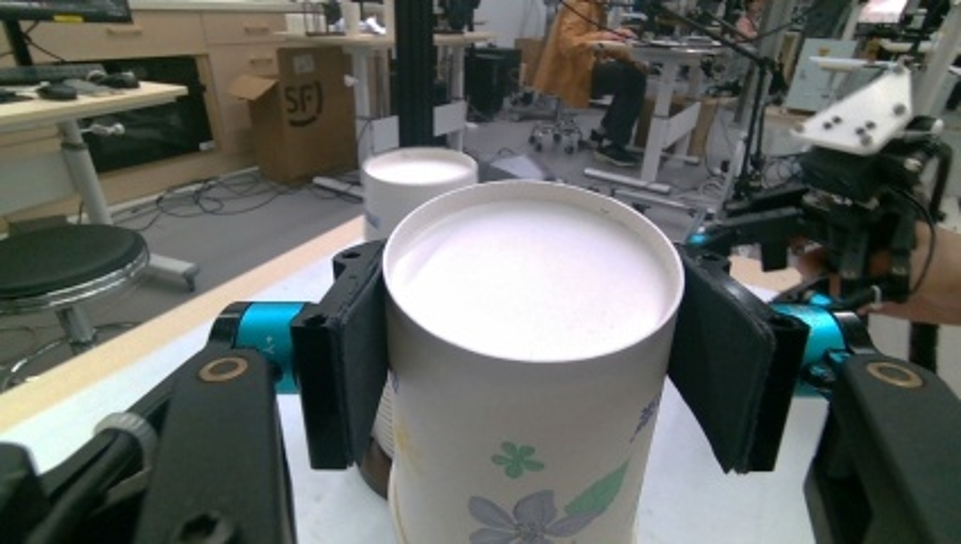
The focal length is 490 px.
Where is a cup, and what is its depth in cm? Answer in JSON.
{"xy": [533, 341], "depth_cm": 8.2}
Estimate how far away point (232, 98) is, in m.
2.523
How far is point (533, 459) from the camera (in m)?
0.084
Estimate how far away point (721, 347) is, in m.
0.081
